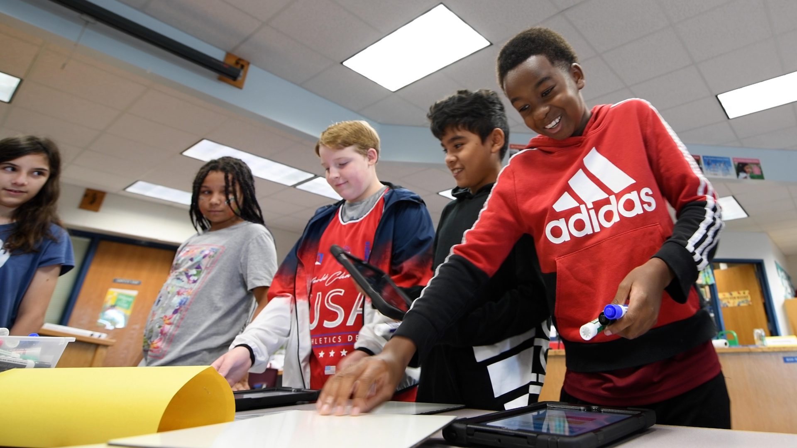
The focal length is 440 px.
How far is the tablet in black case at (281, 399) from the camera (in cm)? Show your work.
Opposite edges: (234, 401), (319, 392)
True span ≈ 13.1 cm
Apparent span = √((319 - 234)² + (401 - 392)²) = 85 px
Distance = focal length · true span / apparent span = 440 · 13.1 / 85 = 67.8 cm
